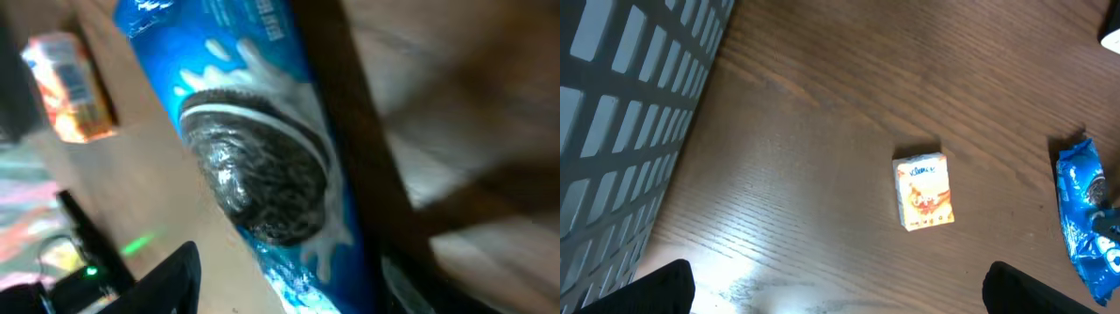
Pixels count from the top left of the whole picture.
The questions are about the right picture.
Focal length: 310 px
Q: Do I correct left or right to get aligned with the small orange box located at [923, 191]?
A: Right
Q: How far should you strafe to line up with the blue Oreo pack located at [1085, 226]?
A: Right by 29.1 cm
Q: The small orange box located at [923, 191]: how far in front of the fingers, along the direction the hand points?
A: 20.2 cm
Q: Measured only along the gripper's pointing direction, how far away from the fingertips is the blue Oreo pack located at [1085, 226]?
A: 21.8 cm
